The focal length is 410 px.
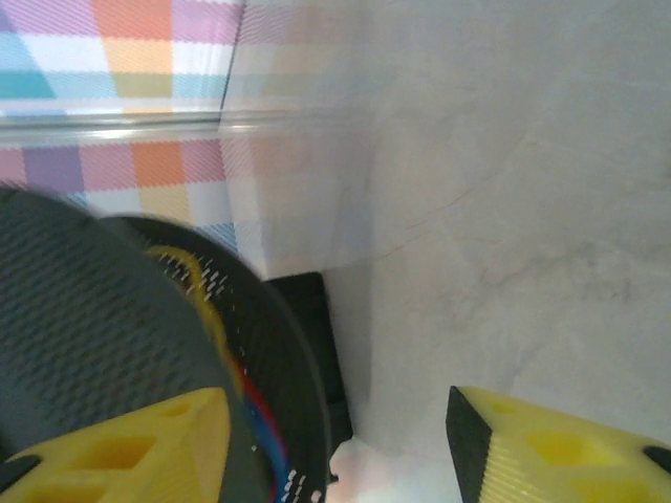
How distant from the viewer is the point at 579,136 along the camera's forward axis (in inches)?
4.96

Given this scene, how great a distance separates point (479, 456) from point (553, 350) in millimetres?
90

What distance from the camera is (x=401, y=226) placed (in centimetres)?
23.0

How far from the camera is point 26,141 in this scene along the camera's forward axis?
71.5 cm

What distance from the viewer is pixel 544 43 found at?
5.20 inches

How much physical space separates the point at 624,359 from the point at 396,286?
132 millimetres

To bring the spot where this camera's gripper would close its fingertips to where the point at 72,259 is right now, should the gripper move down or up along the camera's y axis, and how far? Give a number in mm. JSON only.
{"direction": "up", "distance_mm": 33}

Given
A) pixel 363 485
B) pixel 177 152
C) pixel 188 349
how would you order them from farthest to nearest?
pixel 177 152
pixel 363 485
pixel 188 349

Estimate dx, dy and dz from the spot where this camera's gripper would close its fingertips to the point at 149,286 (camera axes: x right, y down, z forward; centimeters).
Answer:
(-5.0, -2.6, 1.6)

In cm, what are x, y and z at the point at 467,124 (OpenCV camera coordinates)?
(5.7, -5.3, 17.0)

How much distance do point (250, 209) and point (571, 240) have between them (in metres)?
0.523

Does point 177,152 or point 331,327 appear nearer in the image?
point 331,327

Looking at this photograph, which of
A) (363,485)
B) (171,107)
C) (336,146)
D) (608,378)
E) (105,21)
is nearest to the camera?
(608,378)

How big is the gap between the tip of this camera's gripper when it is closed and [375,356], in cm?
19.9

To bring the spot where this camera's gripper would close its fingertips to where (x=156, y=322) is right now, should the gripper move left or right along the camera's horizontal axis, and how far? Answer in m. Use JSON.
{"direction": "left", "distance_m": 0.047}

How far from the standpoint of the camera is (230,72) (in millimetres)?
655

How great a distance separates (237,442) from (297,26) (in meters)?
0.325

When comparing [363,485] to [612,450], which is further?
[363,485]

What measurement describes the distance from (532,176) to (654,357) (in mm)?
67

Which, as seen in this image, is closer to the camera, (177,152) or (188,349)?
(188,349)

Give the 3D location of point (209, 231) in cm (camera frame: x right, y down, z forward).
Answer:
(-24.0, -4.3, 81.5)

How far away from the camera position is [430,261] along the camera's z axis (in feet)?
0.684

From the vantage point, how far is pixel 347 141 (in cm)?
27.7

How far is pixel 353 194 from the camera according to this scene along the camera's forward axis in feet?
0.920

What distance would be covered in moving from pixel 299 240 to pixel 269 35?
0.203 m

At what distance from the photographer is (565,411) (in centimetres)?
14.5

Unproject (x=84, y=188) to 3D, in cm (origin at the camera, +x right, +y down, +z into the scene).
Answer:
(-44.8, -11.8, 74.4)
